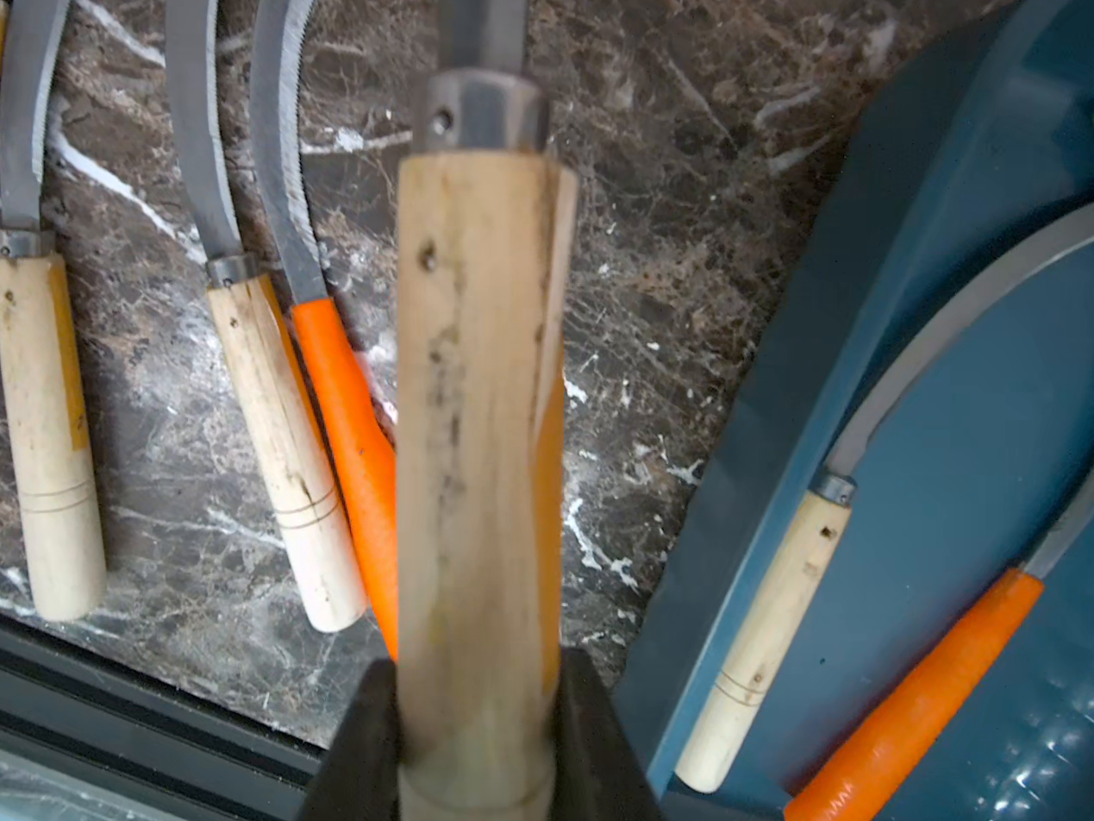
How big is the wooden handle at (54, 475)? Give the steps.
Physical size ≈ 12.6 cm
Opposite edges: (24, 258), (74, 619)
Size in the image = √((74 − 24)² + (619 − 258)²) = 364 px
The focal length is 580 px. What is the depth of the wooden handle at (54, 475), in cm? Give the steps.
Depth = focal length × physical size ÷ size in the image = 580 × 12.6 ÷ 364 = 20.1 cm
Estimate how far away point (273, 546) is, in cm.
24.1
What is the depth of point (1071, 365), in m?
0.222
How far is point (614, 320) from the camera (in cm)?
21.9
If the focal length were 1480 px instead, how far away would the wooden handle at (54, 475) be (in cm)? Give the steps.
Depth = focal length × physical size ÷ size in the image = 1480 × 12.6 ÷ 364 = 51.2 cm
